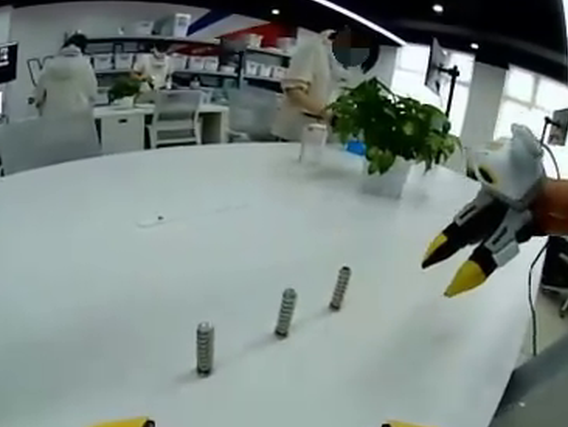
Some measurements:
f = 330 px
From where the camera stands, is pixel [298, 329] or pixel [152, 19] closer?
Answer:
Pixel [298, 329].
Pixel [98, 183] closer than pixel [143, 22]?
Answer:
Yep.
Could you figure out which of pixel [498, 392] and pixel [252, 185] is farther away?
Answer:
Pixel [252, 185].
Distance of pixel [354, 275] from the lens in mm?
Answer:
486 millimetres.
